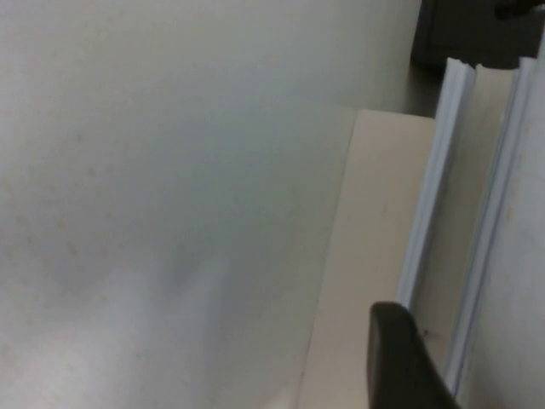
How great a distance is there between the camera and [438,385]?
3.09 inches

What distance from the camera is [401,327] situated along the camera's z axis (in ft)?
0.32

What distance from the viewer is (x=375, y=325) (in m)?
0.10

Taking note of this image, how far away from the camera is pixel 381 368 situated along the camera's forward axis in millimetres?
84
